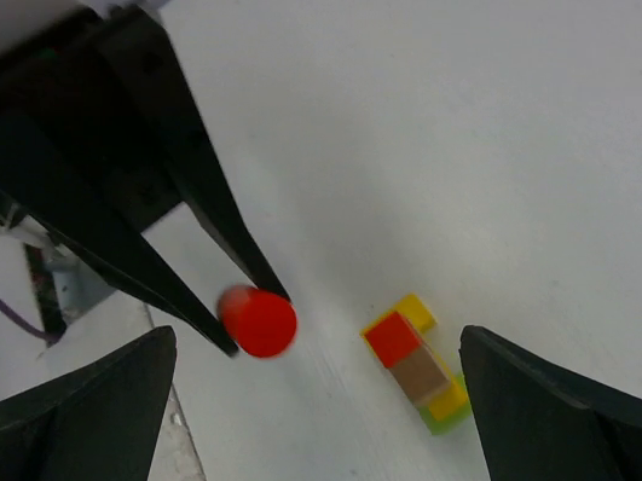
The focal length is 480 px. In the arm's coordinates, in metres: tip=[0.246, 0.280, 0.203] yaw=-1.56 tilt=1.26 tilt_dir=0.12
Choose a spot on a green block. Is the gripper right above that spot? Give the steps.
Green block: pixel (438, 427)
Going straight down, the gripper lands at: (402, 379)
Offset right in the picture ≈ 0.010 m
Offset up in the picture ≈ -0.024 m
Picture right, in the arm's axes = (cos(yaw), sin(yaw)) = (cos(-1.56), sin(-1.56)) = (0.011, -1.000)
Picture up, in the arm's axes = (-sin(yaw), cos(yaw)) = (1.000, 0.011)
Move = offset right · picture right + offset up · picture up = 0.010 · (0.011, -1.000) + (-0.024) · (1.000, 0.011) = (-0.024, -0.010) m
Target = tip + move = (0.246, 0.280) + (-0.024, -0.010) = (0.222, 0.270) m
Distance to move = √((-0.024)² + (-0.010)²) = 0.026 m
Lined up (within 0.02 m)? 0.026 ≥ 0.02, so no
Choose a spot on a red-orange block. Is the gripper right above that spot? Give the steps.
Red-orange block: pixel (392, 336)
Going straight down, the gripper lands at: (402, 379)
Offset right in the picture ≈ -0.004 m
Offset up in the picture ≈ 0.024 m
Picture right, in the arm's axes = (cos(yaw), sin(yaw)) = (cos(-1.56), sin(-1.56)) = (0.011, -1.000)
Picture up, in the arm's axes = (-sin(yaw), cos(yaw)) = (1.000, 0.011)
Move = offset right · picture right + offset up · picture up = -0.004 · (0.011, -1.000) + 0.024 · (1.000, 0.011) = (0.024, 0.004) m
Target = tip + move = (0.246, 0.280) + (0.024, 0.004) = (0.270, 0.284) m
Distance to move = √(0.024² + 0.004²) = 0.024 m
Lined up (within 0.02 m)? 0.024 ≥ 0.02, so no
